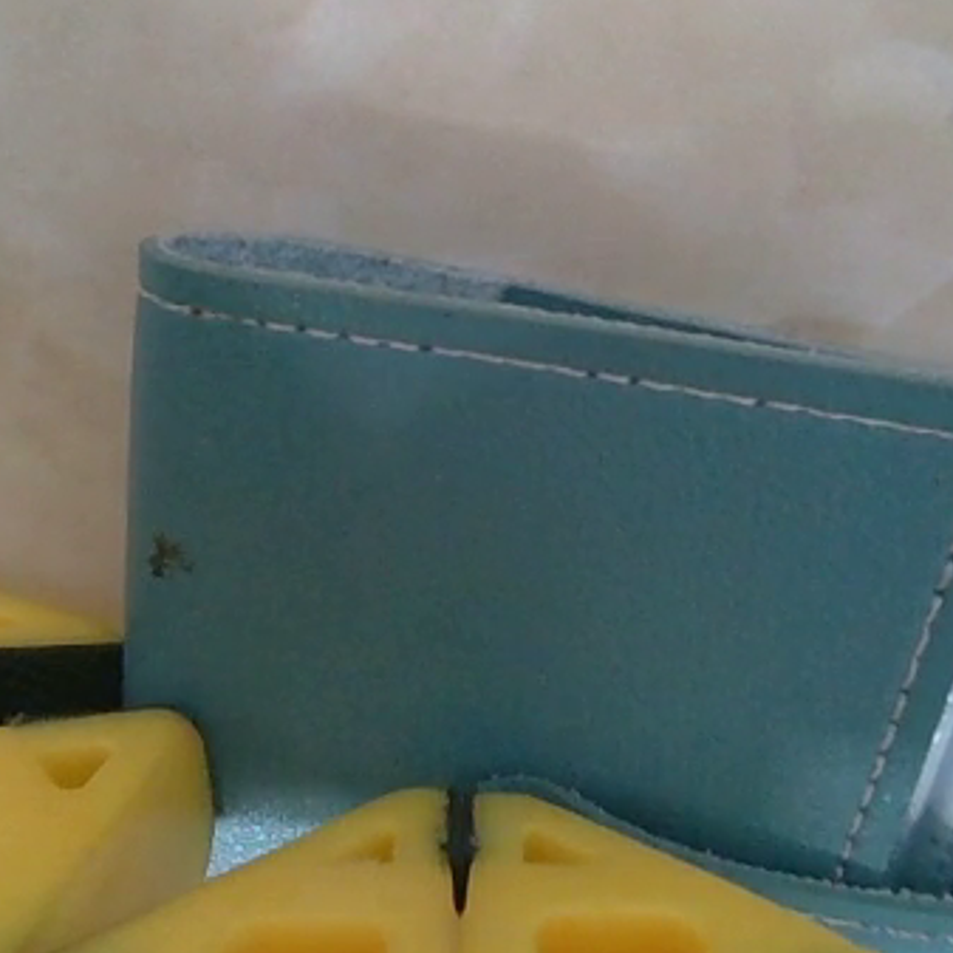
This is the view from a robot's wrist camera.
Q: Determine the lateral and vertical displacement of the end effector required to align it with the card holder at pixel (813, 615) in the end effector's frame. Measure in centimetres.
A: The lateral and vertical move bringing the gripper in line with the card holder at pixel (813, 615) is 2.5 cm right and 2.5 cm up.
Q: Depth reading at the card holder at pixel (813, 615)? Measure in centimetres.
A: The distance from the camera to the card holder at pixel (813, 615) is 8.1 cm.
